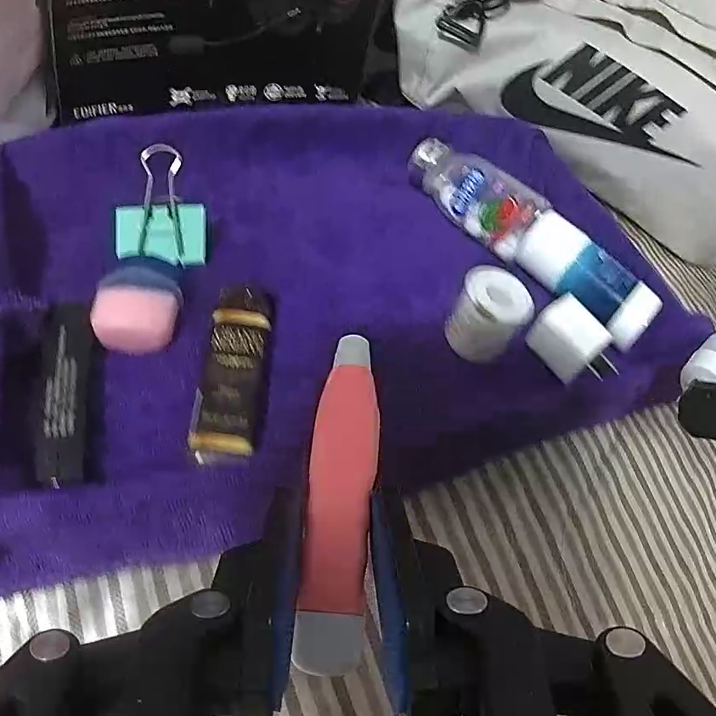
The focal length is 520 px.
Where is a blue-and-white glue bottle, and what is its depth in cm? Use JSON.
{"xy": [589, 282], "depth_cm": 23.0}
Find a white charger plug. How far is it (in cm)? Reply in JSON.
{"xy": [572, 337], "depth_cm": 21.0}
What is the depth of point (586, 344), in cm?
20.8
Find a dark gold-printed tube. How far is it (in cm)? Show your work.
Location: (233, 388)
Edges: (203, 371), (265, 384)
Size in pixels = √((265 - 203)² + (384 - 371)²) = 63 px
Real size ≈ 2.3 cm
Distance = focal length × real size / size in pixels = 520 × 2.3 / 63 = 19.0 cm
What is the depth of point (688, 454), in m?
0.22
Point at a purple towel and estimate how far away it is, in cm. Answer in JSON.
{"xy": [19, 528], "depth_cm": 12.4}
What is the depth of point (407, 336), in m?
0.22
